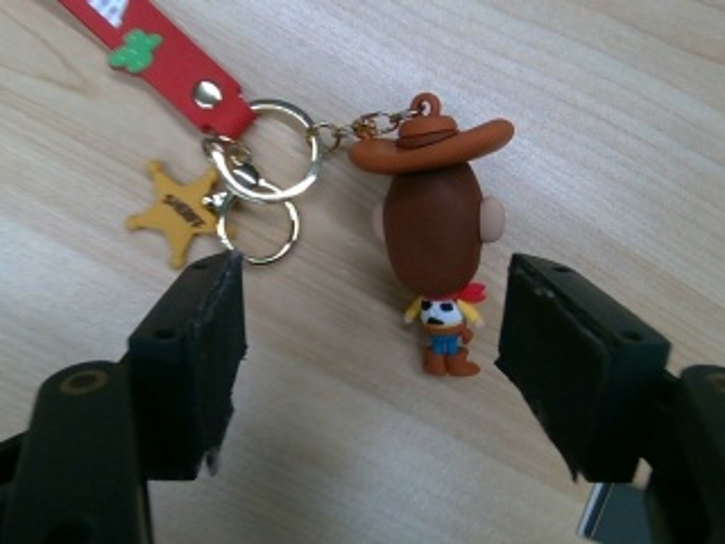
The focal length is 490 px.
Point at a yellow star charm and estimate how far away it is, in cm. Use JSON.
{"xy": [177, 216], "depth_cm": 13.8}
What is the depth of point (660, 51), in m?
0.150
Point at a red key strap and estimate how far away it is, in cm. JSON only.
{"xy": [177, 69], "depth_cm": 13.3}
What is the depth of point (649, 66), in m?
0.150
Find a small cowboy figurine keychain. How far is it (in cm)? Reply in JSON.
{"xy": [436, 221], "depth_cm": 12.0}
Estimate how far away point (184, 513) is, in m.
0.146
